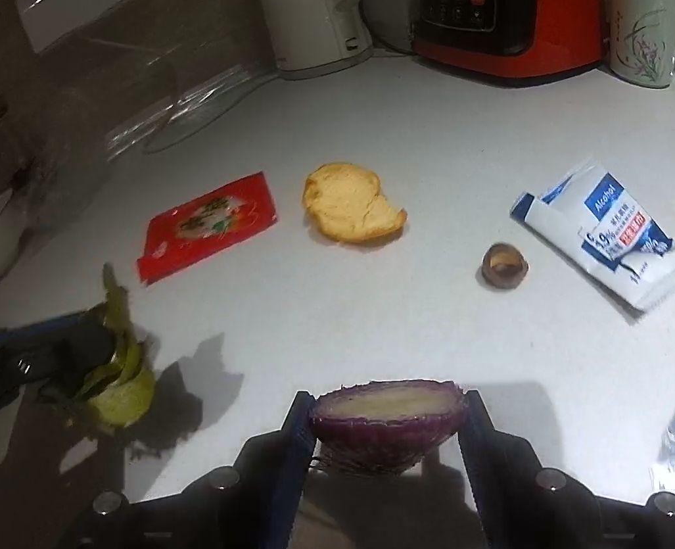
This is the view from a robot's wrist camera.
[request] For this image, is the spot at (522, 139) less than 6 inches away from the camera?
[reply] No.
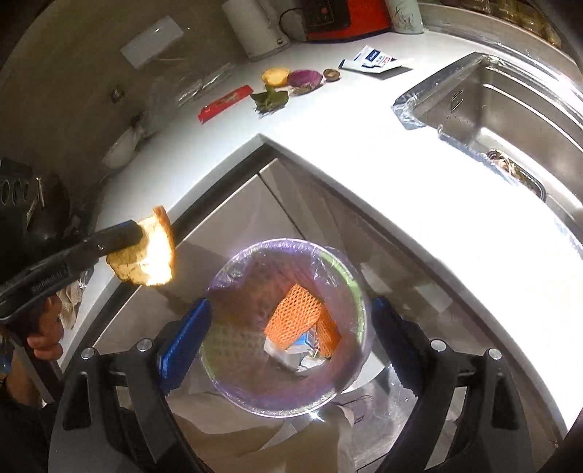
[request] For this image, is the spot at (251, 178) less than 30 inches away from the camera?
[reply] Yes.
